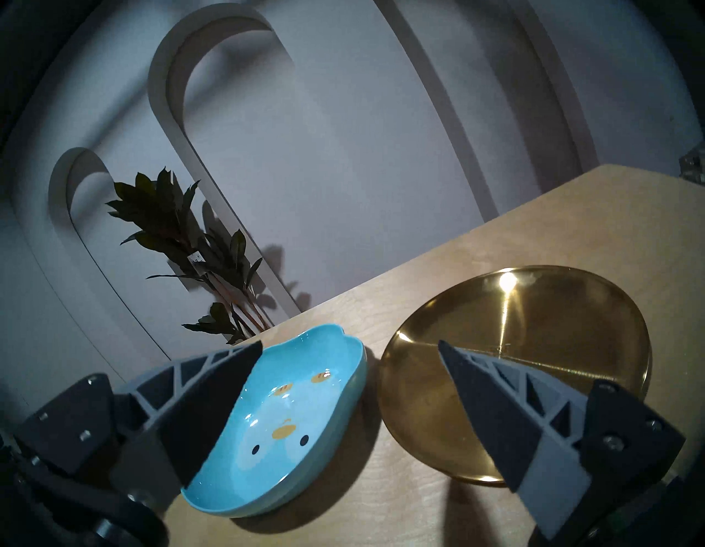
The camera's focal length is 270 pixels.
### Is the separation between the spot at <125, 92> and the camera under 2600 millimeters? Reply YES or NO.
YES

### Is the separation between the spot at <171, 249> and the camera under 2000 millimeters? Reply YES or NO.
YES

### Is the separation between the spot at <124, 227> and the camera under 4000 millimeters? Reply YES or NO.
YES

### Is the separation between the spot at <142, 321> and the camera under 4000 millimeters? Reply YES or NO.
YES

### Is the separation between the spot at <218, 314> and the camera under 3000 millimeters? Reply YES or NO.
YES

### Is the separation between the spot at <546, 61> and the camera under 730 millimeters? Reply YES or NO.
NO

